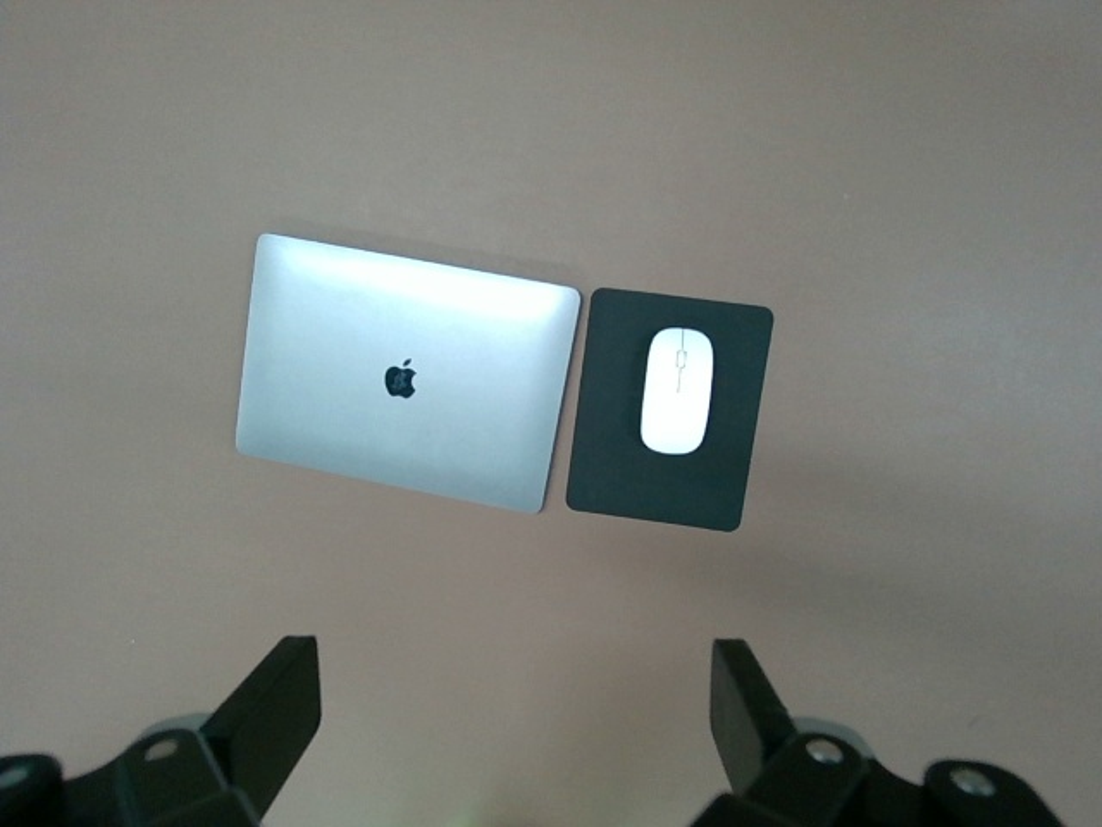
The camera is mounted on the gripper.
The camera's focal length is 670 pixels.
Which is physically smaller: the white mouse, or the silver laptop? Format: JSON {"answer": "white mouse"}
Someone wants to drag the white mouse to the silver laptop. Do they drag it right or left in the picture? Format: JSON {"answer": "left"}
